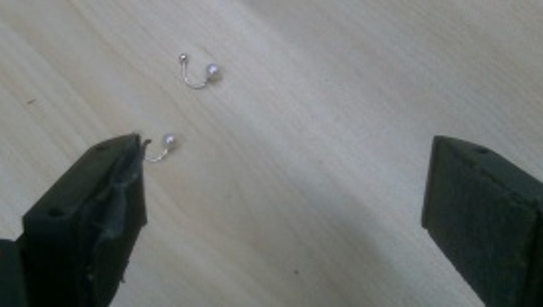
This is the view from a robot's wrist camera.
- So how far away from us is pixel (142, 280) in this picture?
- The distance from the camera to pixel (142, 280) is 132 mm.
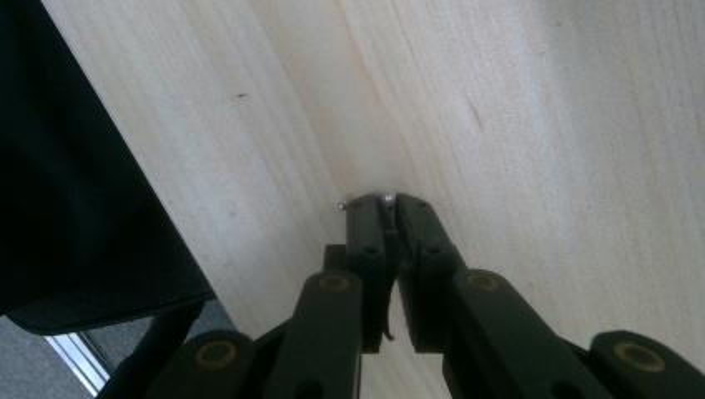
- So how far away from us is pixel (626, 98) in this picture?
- The distance from the camera to pixel (626, 98) is 94 mm.
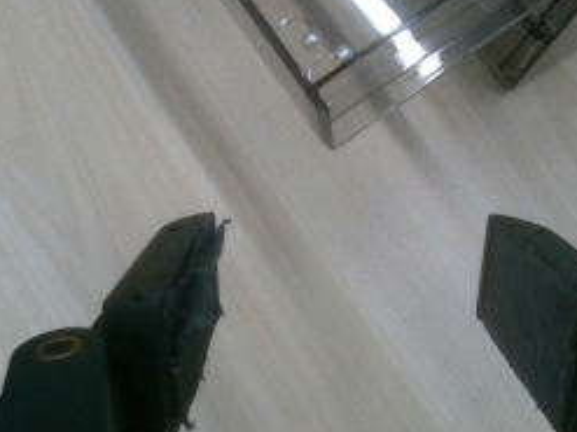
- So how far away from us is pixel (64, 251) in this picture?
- The distance from the camera to pixel (64, 251) is 192 mm.
